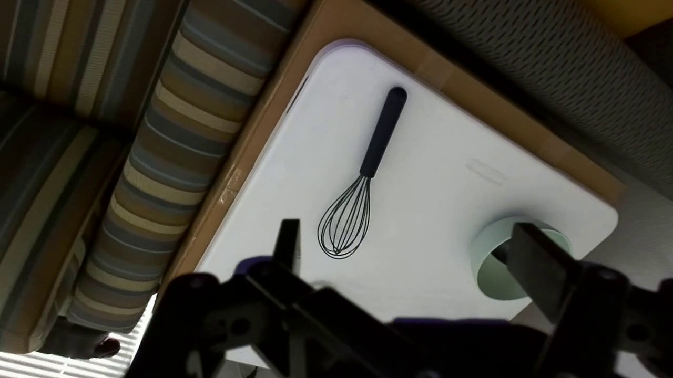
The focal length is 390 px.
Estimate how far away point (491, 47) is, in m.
0.491
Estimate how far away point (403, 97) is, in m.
0.476
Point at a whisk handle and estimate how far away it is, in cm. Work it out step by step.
Pixel: (396, 98)
Edges: (365, 176), (400, 87)
Apparent span = sqrt((400 - 365)^2 + (176 - 87)^2) = 96 px
True span: about 12.8 cm
Depth = focal length * true span / apparent span = 390 * 12.8 / 96 = 52.0 cm
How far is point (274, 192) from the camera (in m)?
0.552
